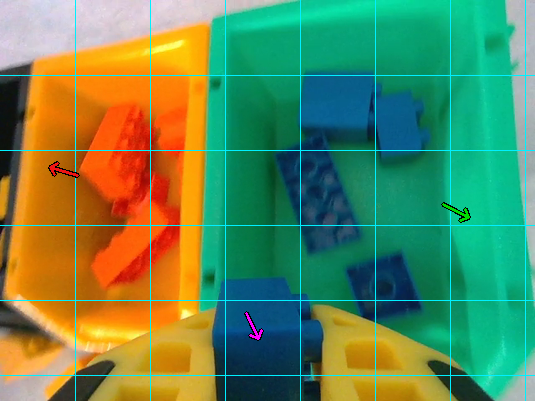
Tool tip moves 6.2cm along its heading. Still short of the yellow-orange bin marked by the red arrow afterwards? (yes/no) Yes.
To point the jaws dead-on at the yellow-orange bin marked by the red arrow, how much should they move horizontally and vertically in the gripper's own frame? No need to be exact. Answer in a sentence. Before approaching the yellow-orange bin marked by the red arrow, the arm must first move 13cm to the left and 0cm up.
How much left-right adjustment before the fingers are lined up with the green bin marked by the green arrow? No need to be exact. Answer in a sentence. Compared with the fingertips, the green bin marked by the green arrow sits off to the side by 8cm to the right.
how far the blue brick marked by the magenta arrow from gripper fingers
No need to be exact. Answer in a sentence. The blue brick marked by the magenta arrow is located 2cm from the end effector's fingertips.
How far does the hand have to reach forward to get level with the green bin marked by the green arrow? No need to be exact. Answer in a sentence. The approach depth from the fingertips to the green bin marked by the green arrow is about 5cm.
